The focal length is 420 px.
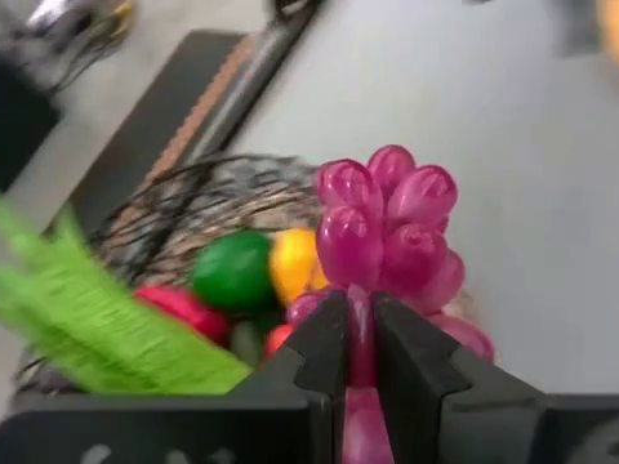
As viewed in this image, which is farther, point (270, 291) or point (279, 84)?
point (279, 84)

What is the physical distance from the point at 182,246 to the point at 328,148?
0.599ft

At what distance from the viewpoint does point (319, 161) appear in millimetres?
451

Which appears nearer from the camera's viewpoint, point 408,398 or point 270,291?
point 408,398

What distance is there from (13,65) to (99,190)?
85.1 centimetres

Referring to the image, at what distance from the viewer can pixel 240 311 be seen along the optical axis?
1.124 feet

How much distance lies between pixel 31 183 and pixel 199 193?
2288 millimetres

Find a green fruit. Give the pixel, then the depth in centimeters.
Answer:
(232, 268), 33.6 centimeters

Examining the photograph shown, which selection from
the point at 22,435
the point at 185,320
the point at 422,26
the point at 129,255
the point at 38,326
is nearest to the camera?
the point at 22,435

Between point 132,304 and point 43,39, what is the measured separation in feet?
10.364

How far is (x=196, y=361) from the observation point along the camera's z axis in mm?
278

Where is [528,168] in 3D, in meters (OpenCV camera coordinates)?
(0.190, -0.055, 0.356)

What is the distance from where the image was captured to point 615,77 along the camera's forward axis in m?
0.359

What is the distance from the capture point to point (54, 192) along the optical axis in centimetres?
209.3

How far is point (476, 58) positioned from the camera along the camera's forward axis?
0.427m

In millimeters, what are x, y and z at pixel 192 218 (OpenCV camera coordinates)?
(-108, -13, 392)

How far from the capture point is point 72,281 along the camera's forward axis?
11.99 inches

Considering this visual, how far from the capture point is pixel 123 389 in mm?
279
